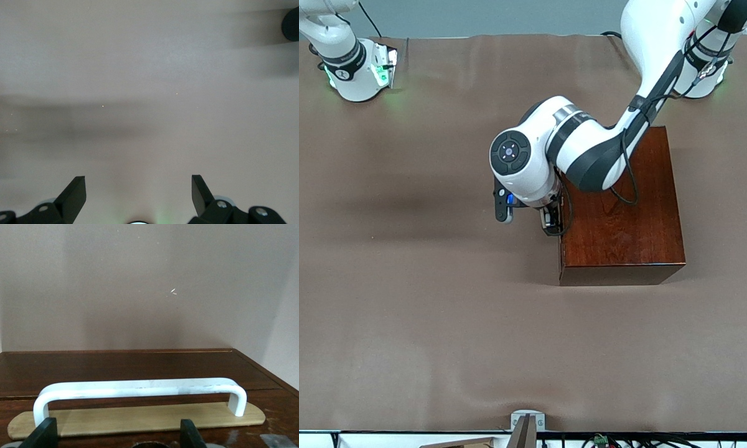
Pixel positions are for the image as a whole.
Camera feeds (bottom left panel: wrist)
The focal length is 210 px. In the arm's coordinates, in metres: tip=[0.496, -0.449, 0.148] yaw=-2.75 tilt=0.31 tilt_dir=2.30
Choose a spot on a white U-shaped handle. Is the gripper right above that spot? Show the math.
White U-shaped handle: pixel (137, 389)
Where the gripper would land: (118, 430)
Error right in the image: about 0.015 m
Error up in the image: about 0.035 m
Image right, in the arm's axes = (cos(yaw), sin(yaw)) = (cos(-2.75), sin(-2.75)) = (-0.924, -0.382)
Image up, in the arm's axes = (-sin(yaw), cos(yaw)) = (0.382, -0.924)
Move = error right * image right + error up * image up = 0.015 * (-0.924, -0.382) + 0.035 * (0.382, -0.924) = (0.000, -0.038) m
New position = tip + move = (0.496, -0.449) + (0.000, -0.038) = (0.496, -0.487) m
Distance to move = sqrt(0.000^2 + (-0.038)^2) = 0.038 m
Lined up (within 0.02 m)? 0.038 >= 0.02, so no
